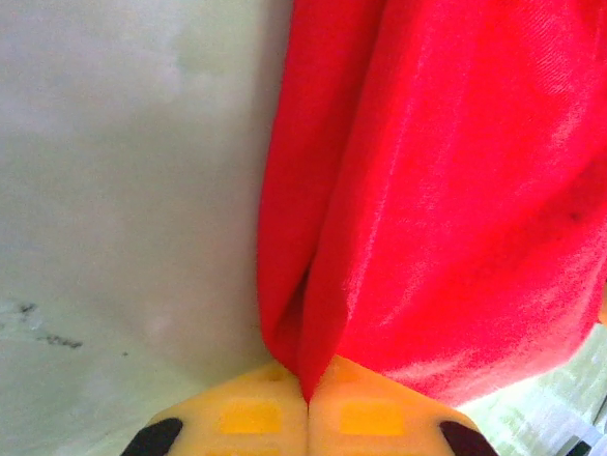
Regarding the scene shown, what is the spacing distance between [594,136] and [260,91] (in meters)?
0.126

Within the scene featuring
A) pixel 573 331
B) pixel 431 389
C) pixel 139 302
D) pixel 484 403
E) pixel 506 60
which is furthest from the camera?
pixel 484 403

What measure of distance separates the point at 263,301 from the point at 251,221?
17 mm

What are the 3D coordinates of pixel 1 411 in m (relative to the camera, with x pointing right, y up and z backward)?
(-0.045, -0.028, -0.061)

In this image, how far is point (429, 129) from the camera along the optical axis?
8.7 centimetres

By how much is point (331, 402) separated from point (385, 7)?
0.221 feet

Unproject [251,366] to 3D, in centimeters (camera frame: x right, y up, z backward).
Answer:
(-1.1, -3.0, -8.8)

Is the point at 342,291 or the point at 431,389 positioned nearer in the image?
the point at 342,291

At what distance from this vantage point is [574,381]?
0.985ft

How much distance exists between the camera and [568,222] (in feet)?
0.461

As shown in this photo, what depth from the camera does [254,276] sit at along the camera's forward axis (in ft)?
0.255

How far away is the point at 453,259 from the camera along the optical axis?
118 mm

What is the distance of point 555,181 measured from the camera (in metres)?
0.133

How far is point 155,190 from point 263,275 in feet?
0.087

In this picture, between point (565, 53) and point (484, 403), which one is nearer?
point (565, 53)

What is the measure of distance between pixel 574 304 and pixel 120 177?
0.172 meters

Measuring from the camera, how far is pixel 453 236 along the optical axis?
11.4cm

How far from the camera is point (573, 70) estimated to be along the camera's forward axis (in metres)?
0.111

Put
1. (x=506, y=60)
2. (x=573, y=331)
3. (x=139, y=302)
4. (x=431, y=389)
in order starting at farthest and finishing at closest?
(x=573, y=331) > (x=431, y=389) > (x=506, y=60) > (x=139, y=302)

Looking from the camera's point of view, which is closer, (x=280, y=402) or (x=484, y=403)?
(x=280, y=402)

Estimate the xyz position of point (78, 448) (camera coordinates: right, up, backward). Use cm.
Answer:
(-4.0, -3.9, -7.1)

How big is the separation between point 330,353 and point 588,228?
118 millimetres

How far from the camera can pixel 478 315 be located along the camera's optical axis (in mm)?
129
